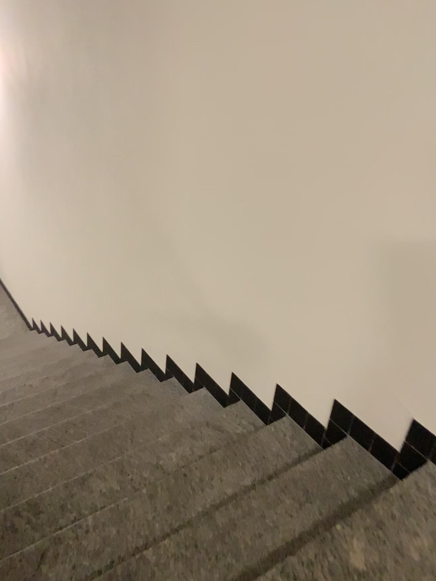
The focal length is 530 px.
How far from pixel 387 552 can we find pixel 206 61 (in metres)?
1.89

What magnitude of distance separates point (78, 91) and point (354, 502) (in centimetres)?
283

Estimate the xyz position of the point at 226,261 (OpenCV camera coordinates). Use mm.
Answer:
(40, -131, 2442)

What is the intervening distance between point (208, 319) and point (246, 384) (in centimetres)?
39

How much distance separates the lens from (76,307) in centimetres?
430

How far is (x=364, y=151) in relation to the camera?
1.65 m

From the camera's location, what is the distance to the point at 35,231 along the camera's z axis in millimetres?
4714

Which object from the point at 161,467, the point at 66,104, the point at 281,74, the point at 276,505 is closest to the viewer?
the point at 276,505

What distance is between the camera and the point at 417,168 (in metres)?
1.51

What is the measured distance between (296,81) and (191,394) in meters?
1.73

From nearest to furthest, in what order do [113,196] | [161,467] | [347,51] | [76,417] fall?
[347,51] < [161,467] < [76,417] < [113,196]

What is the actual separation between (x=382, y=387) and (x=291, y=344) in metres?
0.45

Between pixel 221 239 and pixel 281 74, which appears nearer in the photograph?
pixel 281 74

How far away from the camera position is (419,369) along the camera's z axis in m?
1.69

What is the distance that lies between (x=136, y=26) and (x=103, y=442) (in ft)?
6.54

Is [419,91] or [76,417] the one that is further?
[76,417]

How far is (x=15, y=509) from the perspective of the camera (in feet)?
6.72

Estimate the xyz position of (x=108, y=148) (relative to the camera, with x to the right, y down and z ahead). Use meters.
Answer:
(-0.65, -0.84, 3.14)

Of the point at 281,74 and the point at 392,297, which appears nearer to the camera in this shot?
the point at 392,297

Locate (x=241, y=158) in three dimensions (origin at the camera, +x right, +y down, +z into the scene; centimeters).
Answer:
(10, -54, 216)

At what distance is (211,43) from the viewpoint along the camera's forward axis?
214 centimetres

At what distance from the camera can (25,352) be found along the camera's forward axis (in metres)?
4.63

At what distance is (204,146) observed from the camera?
7.73 feet
